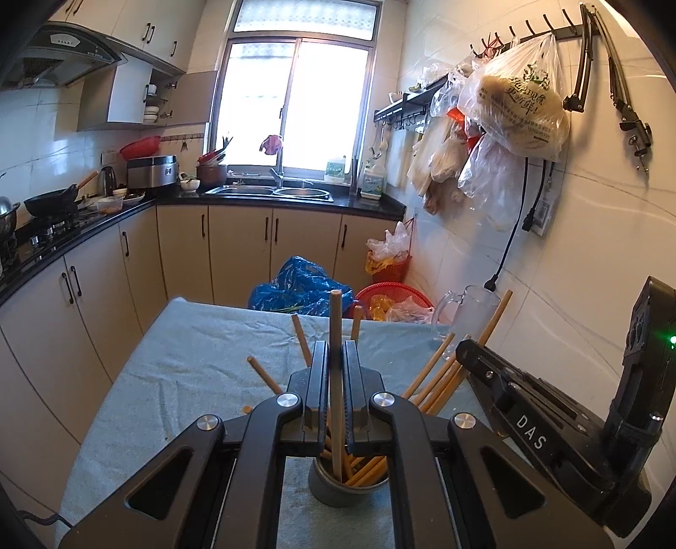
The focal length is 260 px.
<question>Along the viewing direction, how far away is the spot at column 186, row 268? In m, please. Round it.</question>
<answer>About 1.4 meters.</answer>
<question>Which object has the greater depth, the spot at column 218, row 215 or the spot at column 197, row 348?</question>
<answer>The spot at column 218, row 215.</answer>
<question>How far is the spot at column 315, row 214 from where the picture was taken? In m, please. Round it.</question>
<answer>About 1.3 meters.</answer>
